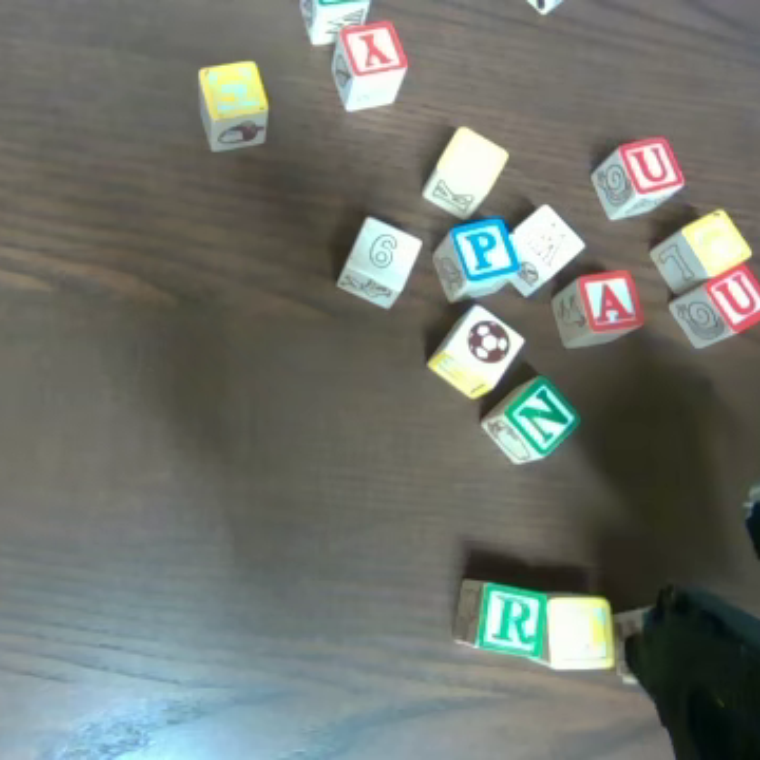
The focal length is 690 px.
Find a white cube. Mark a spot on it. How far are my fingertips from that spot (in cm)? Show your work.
Where the fingertips would meet: pixel (299, 623), depth ≈ 9.5 cm
White cube: pixel (383, 254), depth ≈ 33.1 cm
Ahead = object depth - fingertip depth = 33.1 - 9.5 = 23.6 cm
Right of the fingertips ≈ 3.8 cm
Down from the fingertips ≈ -9.5 cm
Distance = √(ahead² + right² + down²) = √(23.6² + 3.8² + (-9.5)²) = 25.7 cm
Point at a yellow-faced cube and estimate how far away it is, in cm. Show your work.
Pixel: (233, 104)
Edge pixels: (227, 64), (240, 147)
Span in the image = √((240 - 227)² + (147 - 64)²) = 84 px
Actual span ≈ 4.1 cm
Depth = focal length · actual span / span in the image = 690 · 4.1 / 84 = 33.7 cm
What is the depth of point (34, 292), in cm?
33.7
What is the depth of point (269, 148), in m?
0.370
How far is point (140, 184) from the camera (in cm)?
35.7
